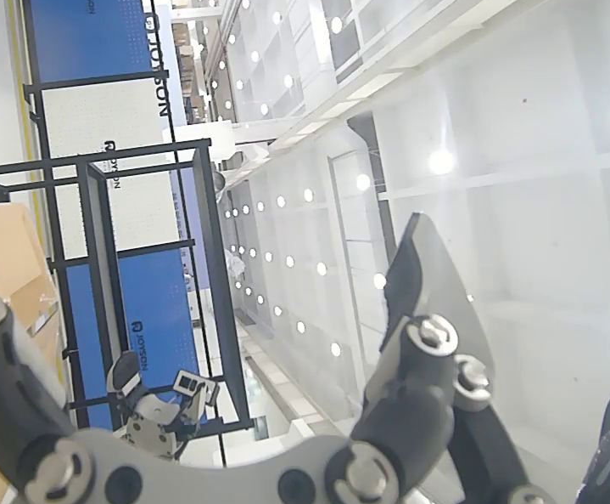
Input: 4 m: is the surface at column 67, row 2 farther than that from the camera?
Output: no
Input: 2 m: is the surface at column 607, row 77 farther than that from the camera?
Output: yes
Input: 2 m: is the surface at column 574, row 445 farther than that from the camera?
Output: yes
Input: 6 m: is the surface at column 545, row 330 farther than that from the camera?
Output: no
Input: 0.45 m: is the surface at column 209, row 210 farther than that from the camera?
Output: yes
